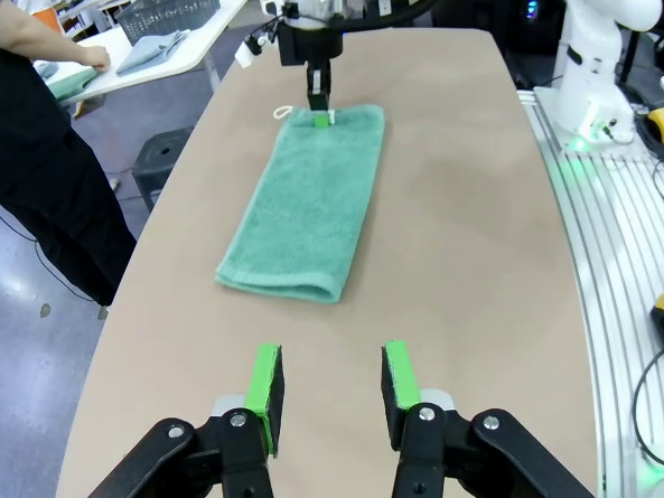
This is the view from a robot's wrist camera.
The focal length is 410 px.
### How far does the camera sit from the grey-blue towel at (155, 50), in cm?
approximately 94.7 cm

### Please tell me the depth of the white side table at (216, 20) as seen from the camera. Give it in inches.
approximately 43.9 in

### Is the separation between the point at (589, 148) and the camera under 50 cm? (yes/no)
no

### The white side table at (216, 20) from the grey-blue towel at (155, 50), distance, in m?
approximately 0.275 m

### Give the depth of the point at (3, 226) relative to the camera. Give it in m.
approximately 2.178 m

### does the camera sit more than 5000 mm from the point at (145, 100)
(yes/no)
no

